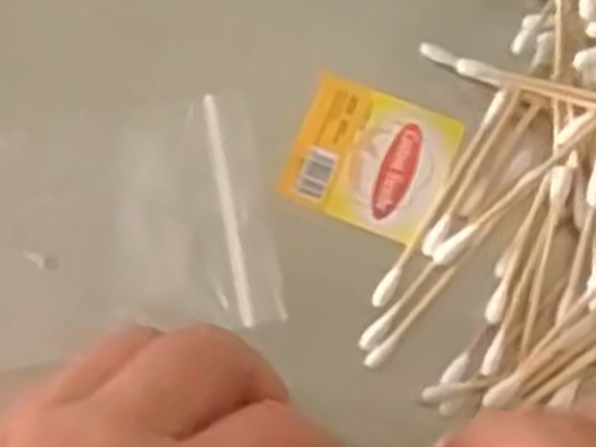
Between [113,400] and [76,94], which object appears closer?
[113,400]

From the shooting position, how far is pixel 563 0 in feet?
1.055

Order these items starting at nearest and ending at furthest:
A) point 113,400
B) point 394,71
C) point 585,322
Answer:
point 113,400, point 585,322, point 394,71

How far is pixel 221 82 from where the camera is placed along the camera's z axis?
0.335m

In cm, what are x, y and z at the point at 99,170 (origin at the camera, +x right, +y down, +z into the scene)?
(-5.6, -1.5, 32.8)

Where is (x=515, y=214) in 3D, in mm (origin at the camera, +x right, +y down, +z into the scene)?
(59, -3, 322)

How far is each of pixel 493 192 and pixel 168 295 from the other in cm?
9.4

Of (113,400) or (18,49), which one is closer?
(113,400)

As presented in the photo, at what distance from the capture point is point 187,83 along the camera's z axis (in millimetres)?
334

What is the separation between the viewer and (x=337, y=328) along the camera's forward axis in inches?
12.49

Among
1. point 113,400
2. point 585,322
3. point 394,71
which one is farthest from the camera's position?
point 394,71

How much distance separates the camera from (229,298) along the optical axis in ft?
1.039

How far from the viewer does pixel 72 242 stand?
12.78 inches

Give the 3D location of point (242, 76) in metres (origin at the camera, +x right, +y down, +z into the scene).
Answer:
(-0.016, -0.043, 0.336)

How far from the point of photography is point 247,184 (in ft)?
1.071

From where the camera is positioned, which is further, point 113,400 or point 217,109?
point 217,109

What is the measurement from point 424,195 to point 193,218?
6.5cm

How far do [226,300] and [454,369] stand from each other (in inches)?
2.50

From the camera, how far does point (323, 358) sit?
31.5cm

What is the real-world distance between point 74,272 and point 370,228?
84 mm

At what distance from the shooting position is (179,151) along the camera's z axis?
0.329 m

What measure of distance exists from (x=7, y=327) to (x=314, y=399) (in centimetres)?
8.7

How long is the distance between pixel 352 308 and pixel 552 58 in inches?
3.49
